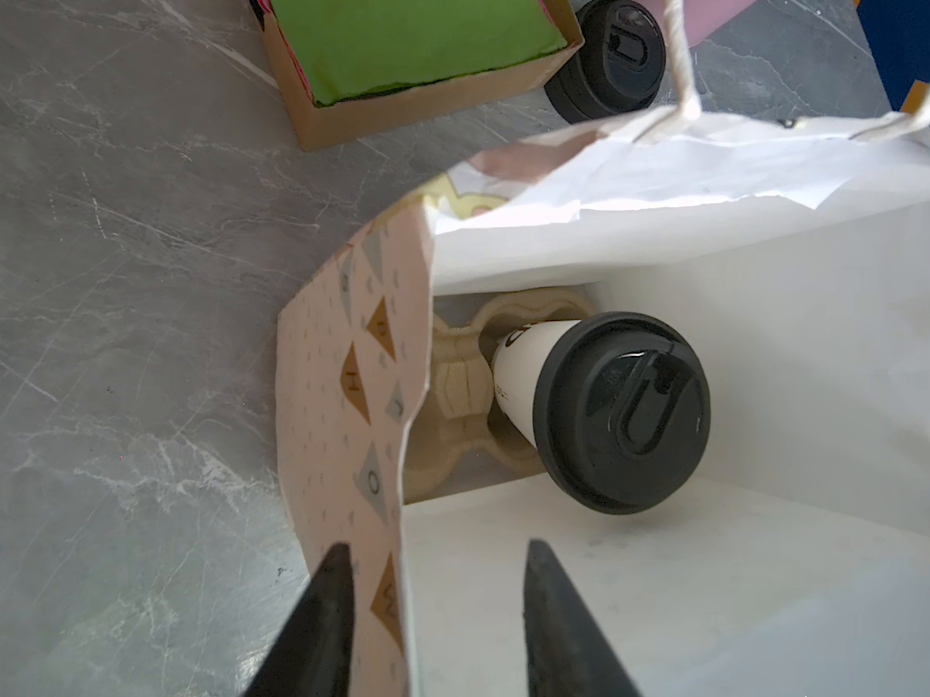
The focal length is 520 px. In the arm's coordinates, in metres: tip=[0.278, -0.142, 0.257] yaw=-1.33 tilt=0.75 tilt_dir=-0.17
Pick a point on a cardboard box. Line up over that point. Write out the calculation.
Cardboard box: at (327, 125)
Spot straight below the gripper: (304, 447)
Error right in the picture ≈ 0.002 m
Error up in the picture ≈ 0.183 m
Picture right, in the arm's axes = (cos(yaw), sin(yaw)) = (cos(-1.33), sin(-1.33)) = (0.238, -0.971)
Picture up, in the arm's axes = (-sin(yaw), cos(yaw)) = (0.971, 0.238)
Move = error right × picture right + error up × picture up = 0.002 × (0.238, -0.971) + 0.183 × (0.971, 0.238) = (0.178, 0.042) m
New position = tip + move = (0.278, -0.142) + (0.178, 0.042) = (0.456, -0.100) m
Distance to move = √(0.178² + 0.042²) = 0.183 m
Lined up to begin with (within 0.02 m)? 0.183 ≥ 0.02, so no
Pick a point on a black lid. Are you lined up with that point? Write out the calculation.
Black lid: at (605, 83)
Spot straight below the gripper: (304, 447)
Error right in the picture ≈ 0.203 m
Error up in the picture ≈ 0.243 m
Picture right, in the arm's axes = (cos(yaw), sin(yaw)) = (cos(-1.33), sin(-1.33)) = (0.238, -0.971)
Picture up, in the arm's axes = (-sin(yaw), cos(yaw)) = (0.971, 0.238)
Move = error right × picture right + error up × picture up = 0.203 × (0.238, -0.971) + 0.243 × (0.971, 0.238) = (0.284, -0.139) m
New position = tip + move = (0.278, -0.142) + (0.284, -0.139) = (0.562, -0.281) m
Distance to move = √(0.284² + (-0.139)²) = 0.316 m
Lined up (within 0.02 m)? 0.316 ≥ 0.02, so no
